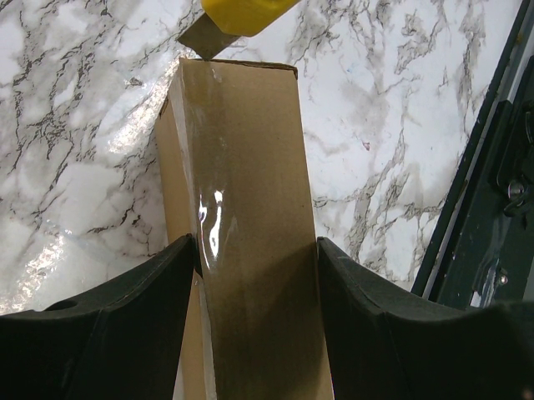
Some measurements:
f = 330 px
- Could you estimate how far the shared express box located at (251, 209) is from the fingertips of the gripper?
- 1.2 in
